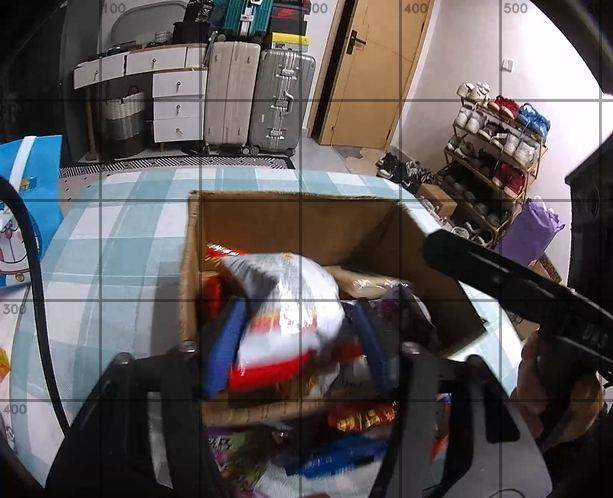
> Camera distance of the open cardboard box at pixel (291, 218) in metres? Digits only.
0.26
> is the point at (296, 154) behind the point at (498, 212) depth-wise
yes
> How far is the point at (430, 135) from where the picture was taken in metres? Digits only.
2.24
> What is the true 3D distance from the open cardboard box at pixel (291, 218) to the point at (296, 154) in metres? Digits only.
2.00
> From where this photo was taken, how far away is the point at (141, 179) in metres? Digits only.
0.43
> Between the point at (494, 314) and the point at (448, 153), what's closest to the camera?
point at (494, 314)
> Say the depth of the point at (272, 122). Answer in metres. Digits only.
1.83
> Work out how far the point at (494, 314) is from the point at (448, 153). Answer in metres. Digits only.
2.03
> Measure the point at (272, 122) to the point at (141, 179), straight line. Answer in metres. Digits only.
1.65
